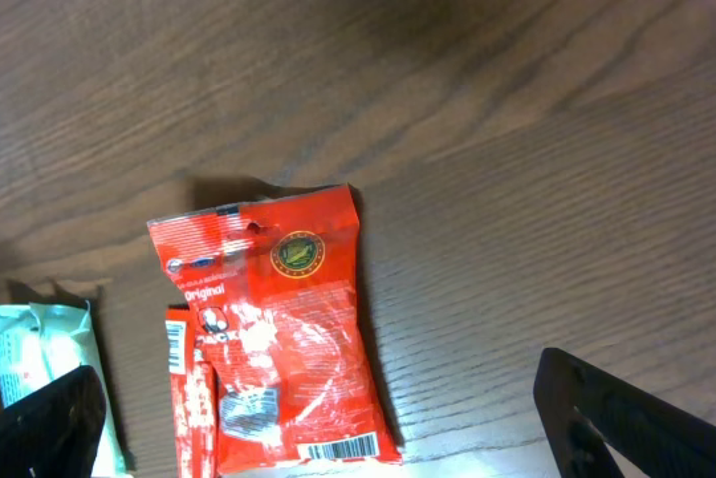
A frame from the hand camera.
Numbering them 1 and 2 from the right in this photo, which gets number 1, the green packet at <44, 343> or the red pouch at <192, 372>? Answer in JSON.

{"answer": "the red pouch"}

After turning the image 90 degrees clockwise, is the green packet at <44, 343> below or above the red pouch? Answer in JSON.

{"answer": "above"}

